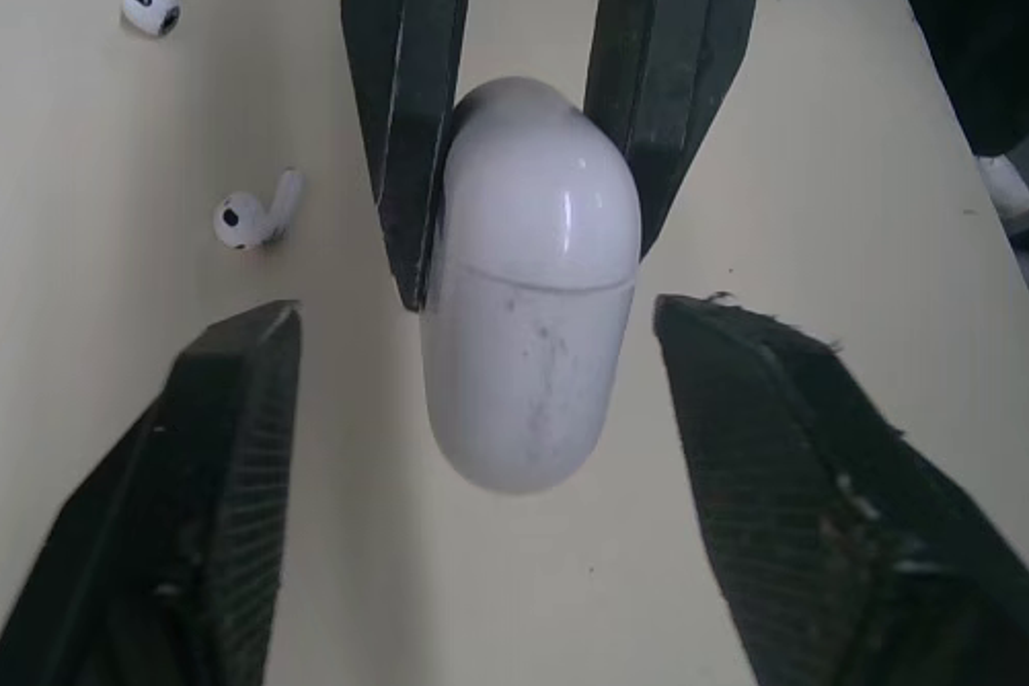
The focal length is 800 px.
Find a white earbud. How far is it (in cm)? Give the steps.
Location: (241, 220)
Edge pixels: (219, 234), (301, 196)
Size in the image = sqrt((301 - 219)**2 + (234 - 196)**2) = 90 px
Real size ~ 2.4 cm
Distance = focal length * real size / size in the image = 800 * 2.4 / 90 = 21.3 cm
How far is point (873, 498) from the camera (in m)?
0.06
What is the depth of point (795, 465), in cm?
6.7
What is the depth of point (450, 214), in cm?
8.7
